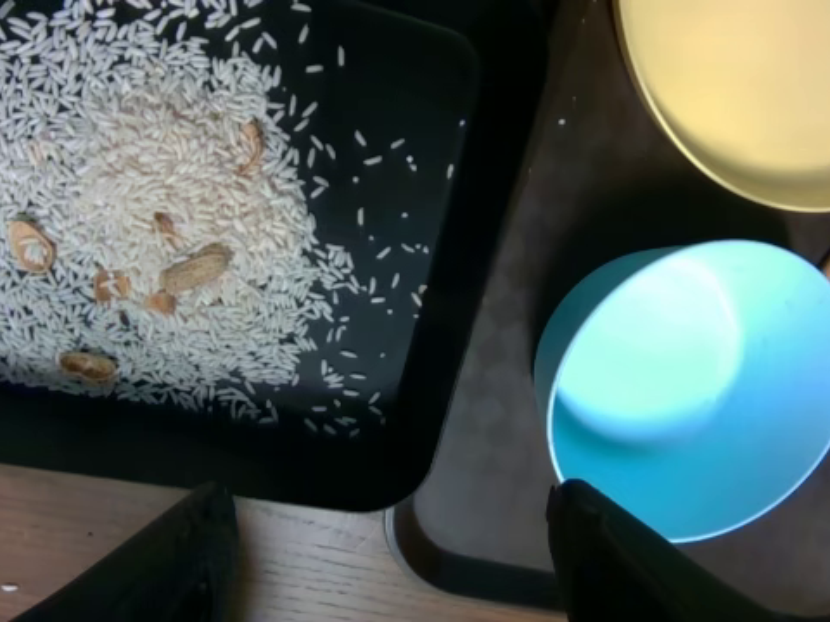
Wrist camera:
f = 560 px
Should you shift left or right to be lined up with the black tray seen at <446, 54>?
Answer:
right
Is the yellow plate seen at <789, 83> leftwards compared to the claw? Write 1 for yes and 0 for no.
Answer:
0
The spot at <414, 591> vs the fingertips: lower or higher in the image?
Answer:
lower
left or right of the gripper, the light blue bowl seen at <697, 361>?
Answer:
right
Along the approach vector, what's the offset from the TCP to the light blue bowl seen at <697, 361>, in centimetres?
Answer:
14.2 centimetres
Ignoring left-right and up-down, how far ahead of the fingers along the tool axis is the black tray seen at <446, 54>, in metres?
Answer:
0.153 metres
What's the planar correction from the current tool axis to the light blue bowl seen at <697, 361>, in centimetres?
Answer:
right 13.8 centimetres, then down 5.7 centimetres
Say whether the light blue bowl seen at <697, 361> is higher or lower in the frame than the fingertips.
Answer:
higher
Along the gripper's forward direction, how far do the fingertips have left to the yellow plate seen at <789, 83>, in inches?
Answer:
6.6 inches
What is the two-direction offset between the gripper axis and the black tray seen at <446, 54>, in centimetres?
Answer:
right 2.2 centimetres, then up 6.7 centimetres
